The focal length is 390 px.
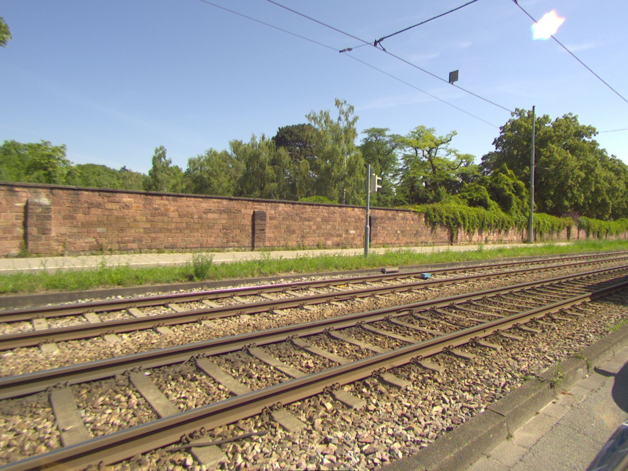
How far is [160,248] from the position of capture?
1360cm

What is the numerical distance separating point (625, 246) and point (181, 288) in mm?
35523

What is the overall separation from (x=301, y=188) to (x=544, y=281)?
35342mm

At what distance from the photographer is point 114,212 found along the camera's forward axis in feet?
41.8

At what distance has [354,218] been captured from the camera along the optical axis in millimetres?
19549

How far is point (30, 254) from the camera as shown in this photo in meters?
11.2

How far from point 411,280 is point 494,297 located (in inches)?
108

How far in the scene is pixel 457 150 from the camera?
149 feet

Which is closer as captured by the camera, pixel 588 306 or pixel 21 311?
pixel 21 311

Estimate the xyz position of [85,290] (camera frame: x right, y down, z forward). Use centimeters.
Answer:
(-408, 94, 706)

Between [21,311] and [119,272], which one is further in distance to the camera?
[119,272]

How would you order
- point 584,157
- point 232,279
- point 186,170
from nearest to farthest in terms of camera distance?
1. point 232,279
2. point 584,157
3. point 186,170

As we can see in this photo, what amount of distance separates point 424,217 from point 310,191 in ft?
77.1

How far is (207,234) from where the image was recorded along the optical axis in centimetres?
1472

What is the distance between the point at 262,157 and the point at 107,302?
43.4 metres

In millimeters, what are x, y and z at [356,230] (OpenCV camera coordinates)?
(2148, -237, 19621)

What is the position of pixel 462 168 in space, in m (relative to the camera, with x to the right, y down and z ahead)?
(19.11, -8.33, 49.69)

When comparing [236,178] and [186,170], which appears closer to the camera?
[236,178]

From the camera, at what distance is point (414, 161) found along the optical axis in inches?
1870

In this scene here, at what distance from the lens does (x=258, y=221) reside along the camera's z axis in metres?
15.9

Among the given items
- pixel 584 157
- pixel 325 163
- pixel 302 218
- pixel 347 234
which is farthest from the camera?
pixel 584 157

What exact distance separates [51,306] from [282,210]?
37.0 feet

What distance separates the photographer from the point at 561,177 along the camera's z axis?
4669 centimetres
